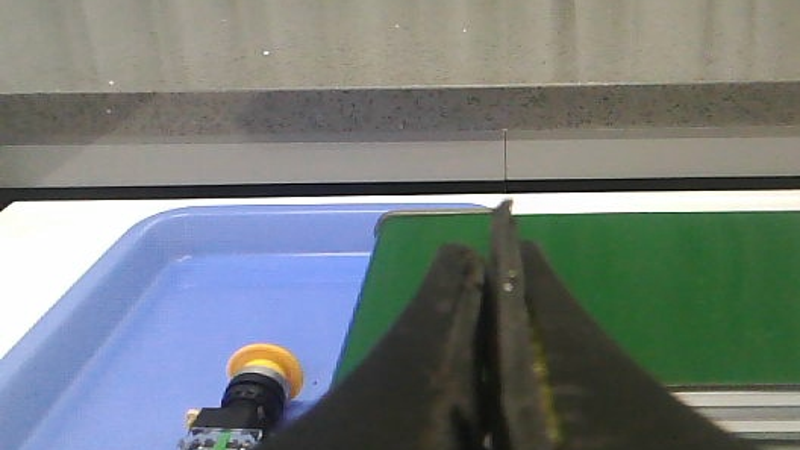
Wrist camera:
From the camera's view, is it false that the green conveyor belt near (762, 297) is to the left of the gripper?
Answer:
yes
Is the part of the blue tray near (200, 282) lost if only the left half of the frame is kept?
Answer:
no
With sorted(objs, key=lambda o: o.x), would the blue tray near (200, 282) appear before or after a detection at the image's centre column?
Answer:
before
